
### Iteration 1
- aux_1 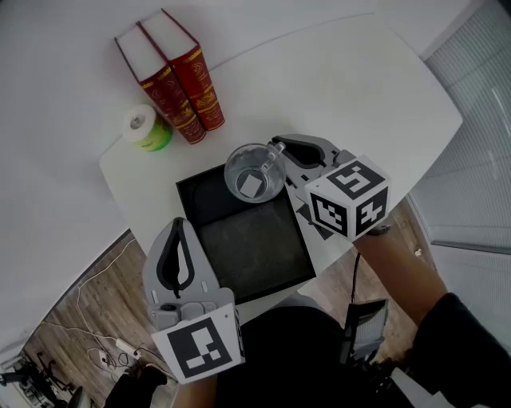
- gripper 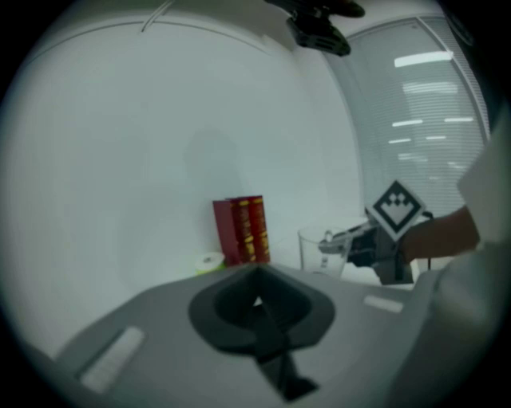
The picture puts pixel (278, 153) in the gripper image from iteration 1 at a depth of 0.589 m.

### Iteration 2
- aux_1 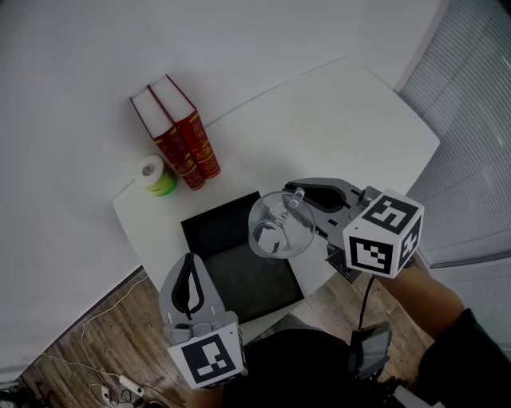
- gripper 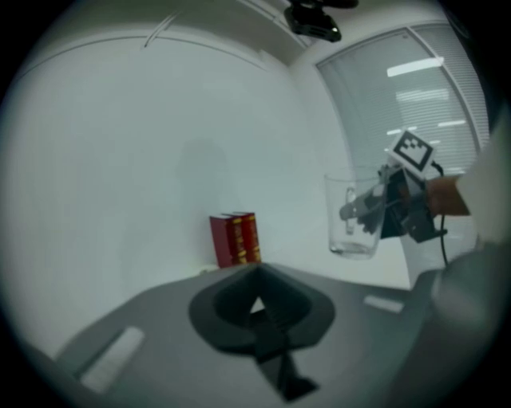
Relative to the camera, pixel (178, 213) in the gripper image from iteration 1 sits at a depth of 0.348 m.
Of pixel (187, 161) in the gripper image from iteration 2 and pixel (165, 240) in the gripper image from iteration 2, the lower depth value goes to pixel (165, 240) in the gripper image from iteration 2.
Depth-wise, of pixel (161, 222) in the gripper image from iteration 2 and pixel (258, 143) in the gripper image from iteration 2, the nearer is pixel (161, 222) in the gripper image from iteration 2.
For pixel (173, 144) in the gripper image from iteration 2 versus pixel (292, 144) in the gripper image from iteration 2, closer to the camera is pixel (173, 144) in the gripper image from iteration 2.
